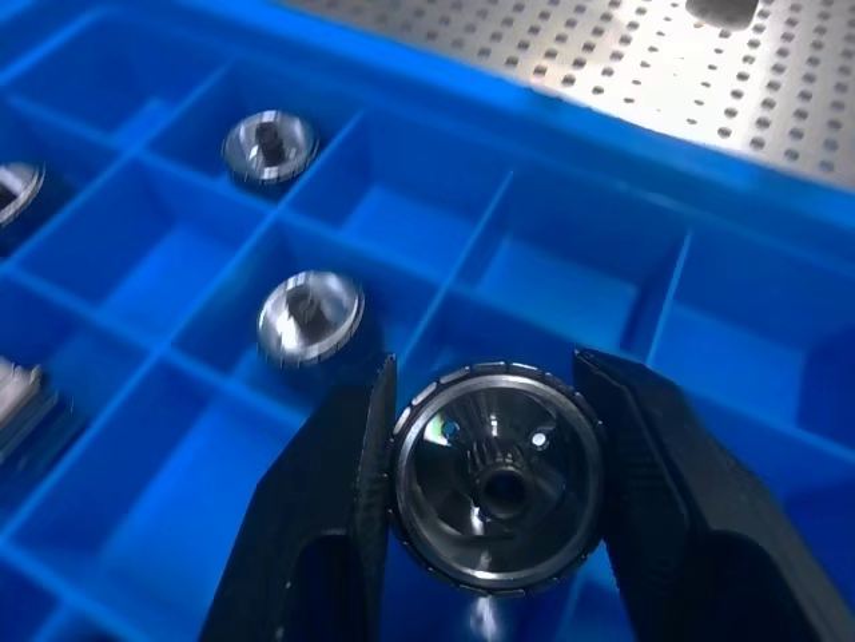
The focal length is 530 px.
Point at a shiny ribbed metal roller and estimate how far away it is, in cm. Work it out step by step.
Pixel: (497, 460)
Edge pixels: (496, 364), (496, 594)
Size in pixels = 594 - 364 = 230 px
Real size: about 3.4 cm
Distance = focal length * real size / size in pixels = 530 * 3.4 / 230 = 7.8 cm
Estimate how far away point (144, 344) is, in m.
0.141
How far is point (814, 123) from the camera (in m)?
0.250
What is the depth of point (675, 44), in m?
0.277
